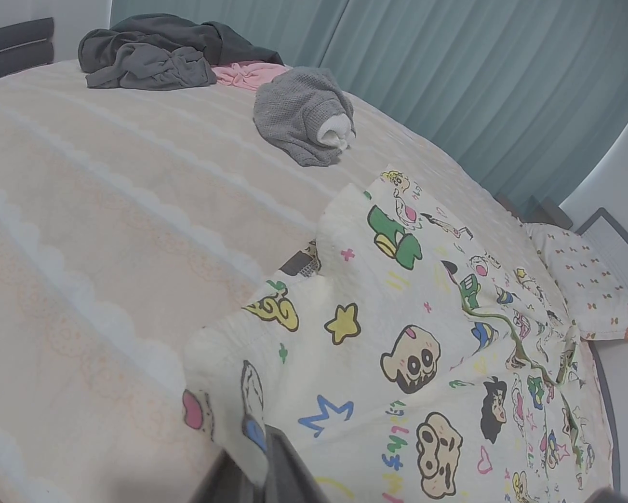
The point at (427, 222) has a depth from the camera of 32 centimetres.
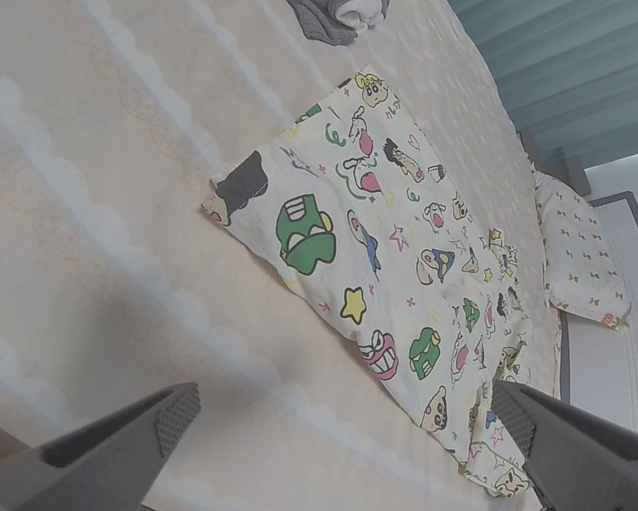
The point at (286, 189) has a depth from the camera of 17 centimetres.
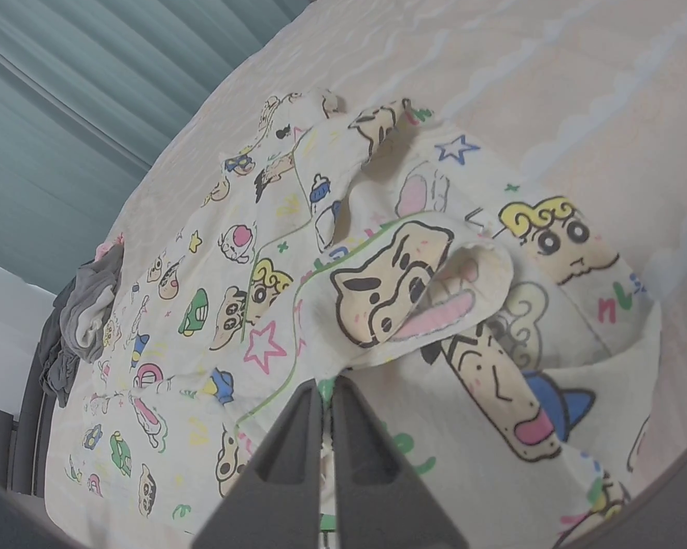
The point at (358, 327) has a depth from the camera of 10 centimetres.
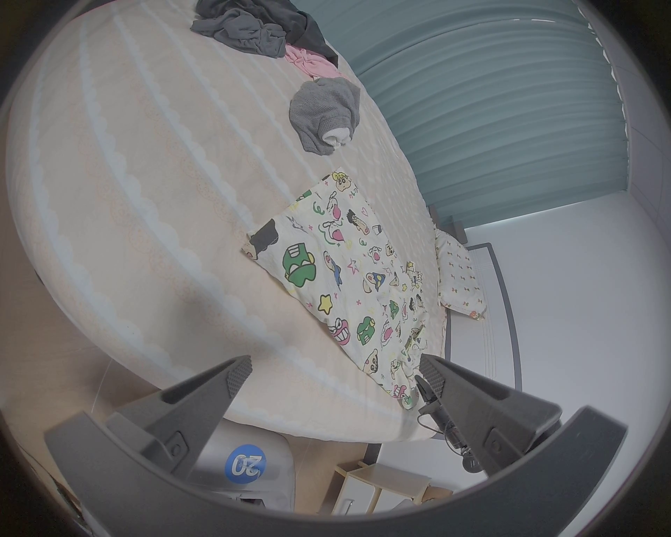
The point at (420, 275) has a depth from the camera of 62 centimetres.
